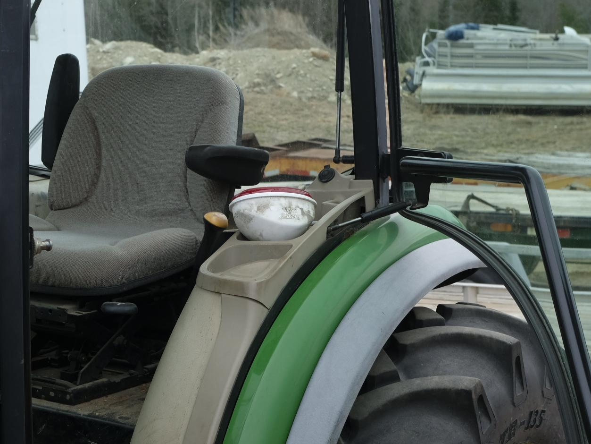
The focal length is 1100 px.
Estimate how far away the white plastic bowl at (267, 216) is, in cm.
252.3
